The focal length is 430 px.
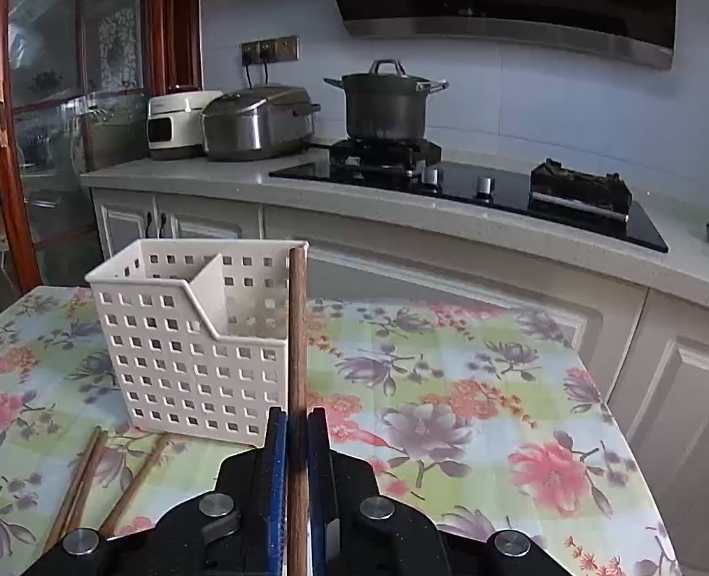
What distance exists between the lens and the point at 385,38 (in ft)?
3.81

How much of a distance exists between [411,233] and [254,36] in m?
1.13

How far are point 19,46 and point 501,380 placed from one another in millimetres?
1634

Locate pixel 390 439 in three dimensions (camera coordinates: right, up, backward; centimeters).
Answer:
(3.2, -12.4, -34.3)

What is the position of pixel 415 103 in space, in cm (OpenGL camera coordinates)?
(14.5, 41.3, -90.7)

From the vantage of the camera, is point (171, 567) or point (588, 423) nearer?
point (171, 567)

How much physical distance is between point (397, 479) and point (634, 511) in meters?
0.20

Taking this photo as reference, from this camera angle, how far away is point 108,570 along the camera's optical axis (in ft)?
0.18

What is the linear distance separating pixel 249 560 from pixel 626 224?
0.83m

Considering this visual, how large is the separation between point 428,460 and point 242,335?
18.9cm

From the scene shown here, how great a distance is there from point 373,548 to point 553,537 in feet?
0.86

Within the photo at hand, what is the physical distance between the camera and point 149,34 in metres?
1.38

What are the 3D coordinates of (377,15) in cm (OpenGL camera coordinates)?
(8.8, 75.8, -103.0)

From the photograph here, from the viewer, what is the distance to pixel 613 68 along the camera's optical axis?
0.88m

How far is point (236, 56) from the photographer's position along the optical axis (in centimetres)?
143.4

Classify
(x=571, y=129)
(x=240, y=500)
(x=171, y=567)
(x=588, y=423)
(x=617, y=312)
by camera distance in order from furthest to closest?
(x=571, y=129) > (x=617, y=312) > (x=588, y=423) > (x=240, y=500) > (x=171, y=567)

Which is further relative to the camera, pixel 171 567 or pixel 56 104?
pixel 56 104

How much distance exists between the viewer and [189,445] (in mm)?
318

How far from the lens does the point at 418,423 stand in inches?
14.29

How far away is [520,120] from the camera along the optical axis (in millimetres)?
1072

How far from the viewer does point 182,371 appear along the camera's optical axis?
0.29 metres

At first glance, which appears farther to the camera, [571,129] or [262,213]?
[571,129]

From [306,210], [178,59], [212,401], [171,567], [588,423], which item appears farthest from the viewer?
[178,59]
